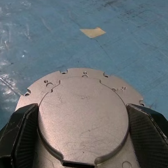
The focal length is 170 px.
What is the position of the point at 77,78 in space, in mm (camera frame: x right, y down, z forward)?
(-4, -3, 114)

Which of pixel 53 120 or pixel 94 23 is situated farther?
pixel 94 23

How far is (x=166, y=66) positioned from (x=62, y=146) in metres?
0.160

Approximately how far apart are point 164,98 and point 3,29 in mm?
236

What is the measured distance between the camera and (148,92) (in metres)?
0.171

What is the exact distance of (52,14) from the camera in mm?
270

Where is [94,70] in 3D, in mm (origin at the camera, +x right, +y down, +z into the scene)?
(8, -10, 128)

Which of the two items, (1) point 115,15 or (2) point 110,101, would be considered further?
(1) point 115,15

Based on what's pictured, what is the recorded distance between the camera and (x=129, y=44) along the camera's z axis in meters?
0.222

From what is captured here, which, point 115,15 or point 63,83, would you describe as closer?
point 63,83

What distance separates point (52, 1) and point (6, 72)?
0.575 feet

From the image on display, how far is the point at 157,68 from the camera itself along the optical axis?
192 millimetres

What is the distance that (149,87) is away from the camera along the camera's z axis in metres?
0.175

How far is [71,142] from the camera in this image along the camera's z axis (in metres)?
0.083

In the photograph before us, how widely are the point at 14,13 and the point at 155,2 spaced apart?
0.236 metres

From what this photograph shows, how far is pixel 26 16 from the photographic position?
0.267 meters

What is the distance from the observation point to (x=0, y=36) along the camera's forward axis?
0.234 m

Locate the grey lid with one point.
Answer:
[83, 115]
